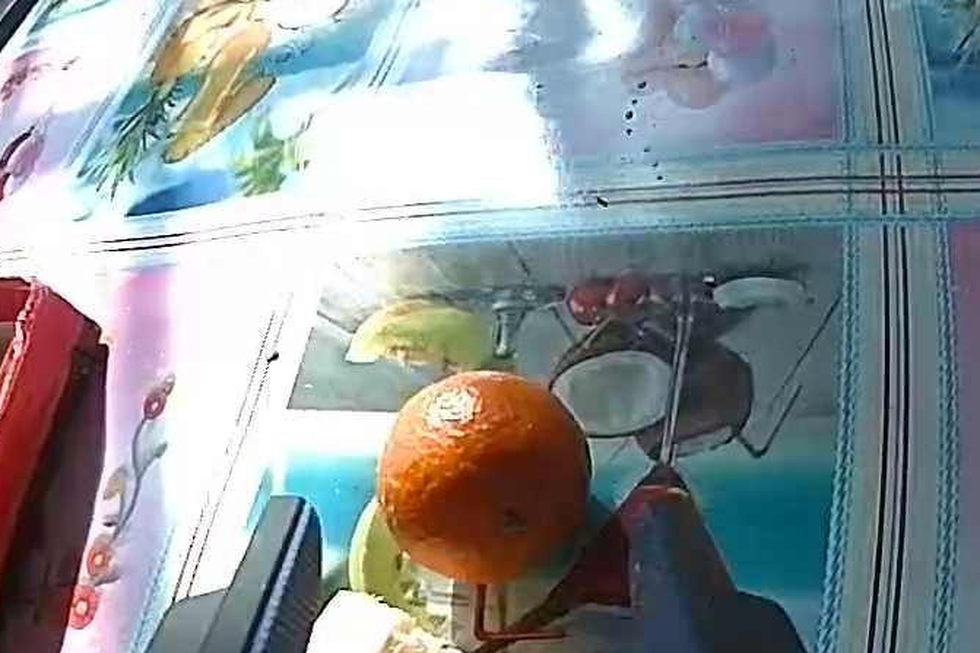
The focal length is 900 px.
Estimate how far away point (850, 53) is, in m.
0.200
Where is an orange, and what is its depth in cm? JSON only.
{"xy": [484, 465], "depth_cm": 13.9}
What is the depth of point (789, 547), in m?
0.144
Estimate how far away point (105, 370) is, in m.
0.246
